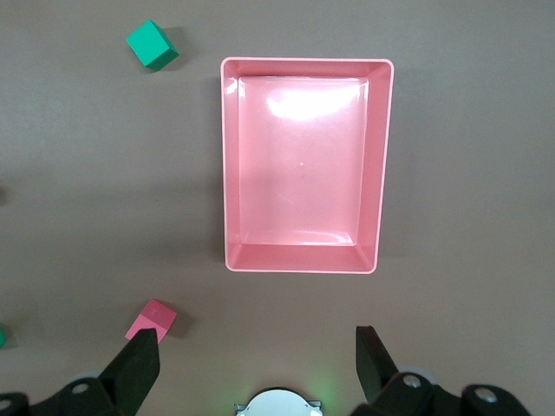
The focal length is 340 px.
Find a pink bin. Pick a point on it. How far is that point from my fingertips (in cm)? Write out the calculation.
Where the fingertips would meet: pixel (257, 331), depth ~ 16.4 cm
Pink bin: pixel (230, 165), depth ~ 53.0 cm
Forward = object depth - fingertip depth = 53.0 - 16.4 = 36.6 cm
Right of the fingertips ~ -6.7 cm
Down from the fingertips ~ -13.0 cm
Total distance = sqrt(forward**2 + right**2 + down**2) = sqrt(36.6**2 + (-6.7)**2 + (-13.0)**2) = 39.4 cm
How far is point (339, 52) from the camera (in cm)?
54.4
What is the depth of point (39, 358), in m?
0.71
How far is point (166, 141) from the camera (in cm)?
58.7
